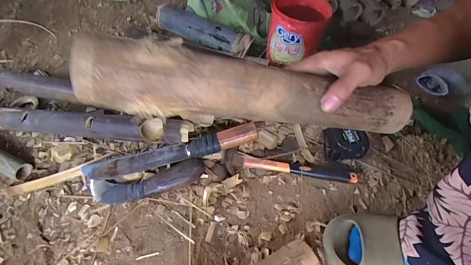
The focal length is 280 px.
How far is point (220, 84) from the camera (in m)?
0.286
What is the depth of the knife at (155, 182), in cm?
52.8
